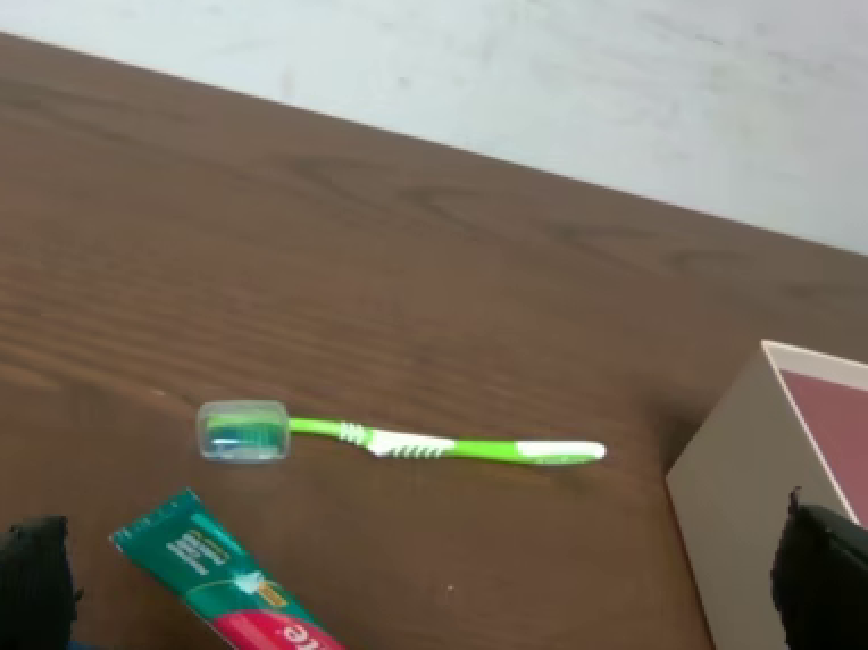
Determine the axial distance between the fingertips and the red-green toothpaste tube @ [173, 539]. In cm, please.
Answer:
That'd be 12.2 cm.
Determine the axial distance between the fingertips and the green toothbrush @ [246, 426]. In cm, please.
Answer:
That'd be 18.0 cm.
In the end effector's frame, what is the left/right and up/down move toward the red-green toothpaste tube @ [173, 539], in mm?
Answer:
In the end effector's frame, pointing the fingers straight at the red-green toothpaste tube @ [173, 539] calls for a shift of 83 mm left and 120 mm down.
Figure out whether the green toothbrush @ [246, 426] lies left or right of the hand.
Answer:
Going by the photo, left.
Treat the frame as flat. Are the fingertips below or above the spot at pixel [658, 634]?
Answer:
In the frame, the fingertips are above the spot at pixel [658, 634].
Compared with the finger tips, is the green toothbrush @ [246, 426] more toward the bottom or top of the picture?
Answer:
The green toothbrush @ [246, 426] is nearer the top of the picture than the finger tips.
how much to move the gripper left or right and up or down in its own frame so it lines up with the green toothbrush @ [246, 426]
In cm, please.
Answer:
To line the gripper up with the green toothbrush @ [246, 426] in its own frame, it should move 6.8 cm left and 11.4 cm down.
